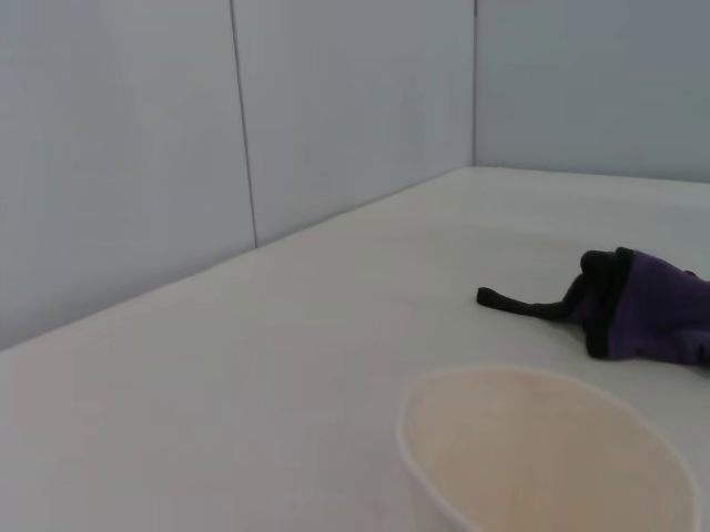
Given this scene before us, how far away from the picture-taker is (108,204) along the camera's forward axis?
1.509ft

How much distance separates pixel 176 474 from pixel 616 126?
656 mm

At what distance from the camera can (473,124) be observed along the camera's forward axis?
2.815 ft

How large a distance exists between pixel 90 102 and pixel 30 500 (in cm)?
26.0

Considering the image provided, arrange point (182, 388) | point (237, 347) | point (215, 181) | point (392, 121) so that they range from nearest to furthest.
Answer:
point (182, 388) < point (237, 347) < point (215, 181) < point (392, 121)

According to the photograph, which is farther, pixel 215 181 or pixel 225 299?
pixel 215 181

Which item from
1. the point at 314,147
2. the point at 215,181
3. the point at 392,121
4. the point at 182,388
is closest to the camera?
the point at 182,388

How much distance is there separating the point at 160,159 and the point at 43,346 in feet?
0.507

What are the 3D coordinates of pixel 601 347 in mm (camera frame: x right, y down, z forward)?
(137, 42, 368)

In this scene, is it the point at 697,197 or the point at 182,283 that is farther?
the point at 697,197

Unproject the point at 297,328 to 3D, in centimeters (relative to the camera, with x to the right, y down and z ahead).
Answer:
(-3.1, 3.7, 42.2)

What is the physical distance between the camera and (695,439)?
0.299 meters

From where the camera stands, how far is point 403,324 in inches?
16.63

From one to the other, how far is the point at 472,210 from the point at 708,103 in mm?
280

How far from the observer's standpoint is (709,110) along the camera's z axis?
71.2 cm

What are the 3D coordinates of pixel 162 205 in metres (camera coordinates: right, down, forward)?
(-0.136, -0.047, 0.496)

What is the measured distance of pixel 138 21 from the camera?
455mm

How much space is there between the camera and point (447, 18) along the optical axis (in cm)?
76.7

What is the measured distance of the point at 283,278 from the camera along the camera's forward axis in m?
0.506

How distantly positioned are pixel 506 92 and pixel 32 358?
62.8cm

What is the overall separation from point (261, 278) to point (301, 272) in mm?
31

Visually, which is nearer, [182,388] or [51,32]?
[182,388]

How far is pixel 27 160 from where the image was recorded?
41.1 cm
